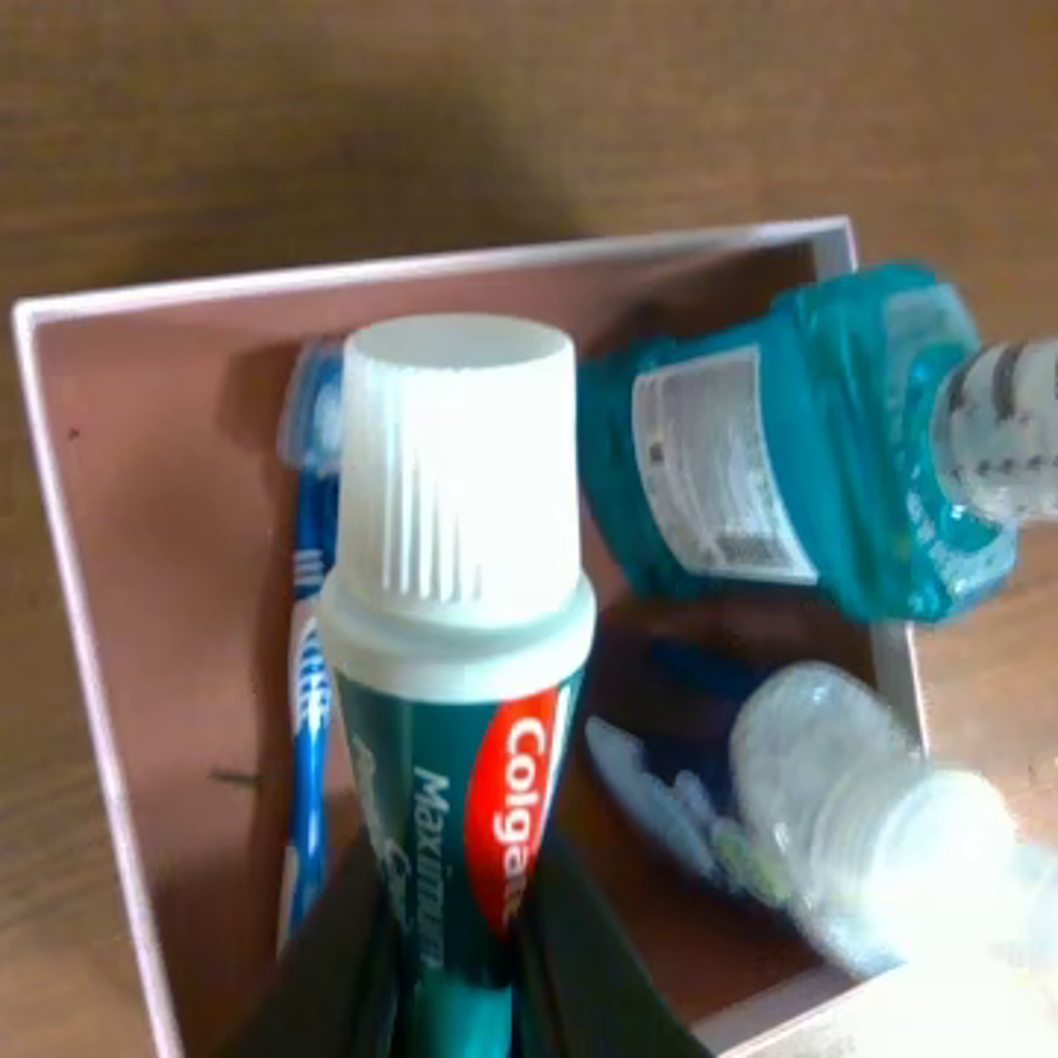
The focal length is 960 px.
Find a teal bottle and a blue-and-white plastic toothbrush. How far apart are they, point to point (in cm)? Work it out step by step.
Teal bottle: pixel (827, 451), depth ≈ 20.7 cm
Blue-and-white plastic toothbrush: pixel (310, 412), depth ≈ 26.9 cm
Difference in the image plane ≈ 12.3 cm
Depth difference = 26.9 − 20.7 = 6.2 cm
Total distance = √(difference in the image plane² + depth difference²) = √(12.3² + 6.2²) = 13.8 cm
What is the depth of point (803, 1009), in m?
0.243
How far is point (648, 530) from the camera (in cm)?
28.3
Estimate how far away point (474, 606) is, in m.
0.067
